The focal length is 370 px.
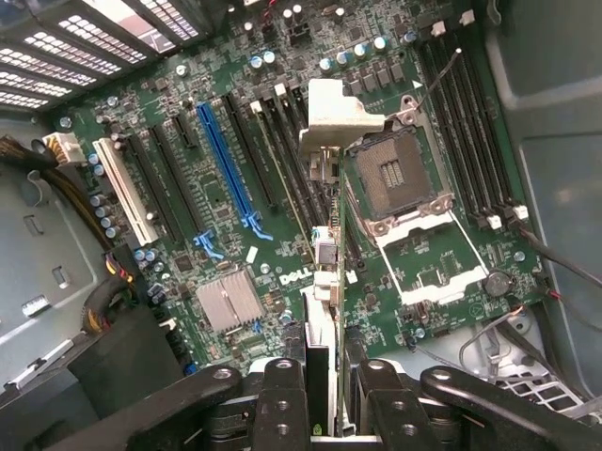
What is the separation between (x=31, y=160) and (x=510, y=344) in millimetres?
401

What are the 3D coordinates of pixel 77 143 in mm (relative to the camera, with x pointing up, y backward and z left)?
(68, -286, 173)

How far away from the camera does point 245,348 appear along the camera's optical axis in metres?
0.32

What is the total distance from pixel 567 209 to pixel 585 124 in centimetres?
6.4

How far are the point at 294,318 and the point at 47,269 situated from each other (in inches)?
7.20

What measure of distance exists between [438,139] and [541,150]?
68 mm

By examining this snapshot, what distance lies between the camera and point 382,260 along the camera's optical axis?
11.82 inches

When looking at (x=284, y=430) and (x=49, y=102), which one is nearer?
(x=284, y=430)

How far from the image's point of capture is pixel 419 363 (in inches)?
13.22

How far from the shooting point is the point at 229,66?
274mm

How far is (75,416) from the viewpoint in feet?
0.64

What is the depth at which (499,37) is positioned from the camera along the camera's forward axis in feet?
0.83

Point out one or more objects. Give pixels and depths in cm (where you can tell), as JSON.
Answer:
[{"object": "empty processor socket", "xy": [395, 174], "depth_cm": 28.4}, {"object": "card", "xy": [324, 272]}]

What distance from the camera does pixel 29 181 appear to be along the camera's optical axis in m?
0.25

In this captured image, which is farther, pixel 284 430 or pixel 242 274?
pixel 242 274

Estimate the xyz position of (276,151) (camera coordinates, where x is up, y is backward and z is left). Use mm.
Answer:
(60, -283, 18)

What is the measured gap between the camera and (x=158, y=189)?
0.947 feet

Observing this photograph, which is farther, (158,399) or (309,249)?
(309,249)
